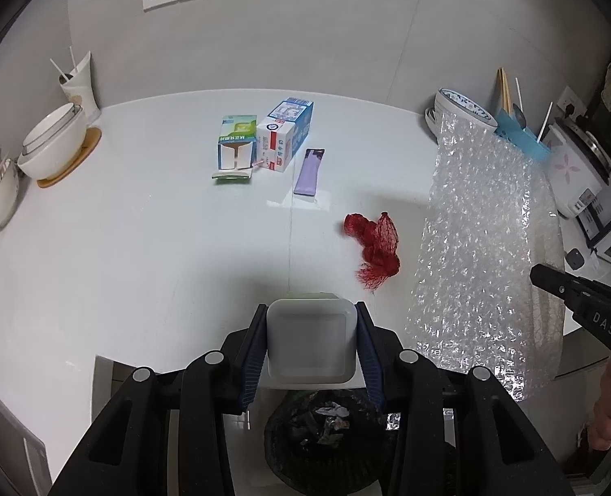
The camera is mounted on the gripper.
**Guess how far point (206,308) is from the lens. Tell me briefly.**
Around 22.1 centimeters.

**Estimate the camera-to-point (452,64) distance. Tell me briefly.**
Depth: 37.2 centimeters.

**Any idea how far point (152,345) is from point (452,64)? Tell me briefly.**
roughly 71.4 centimeters

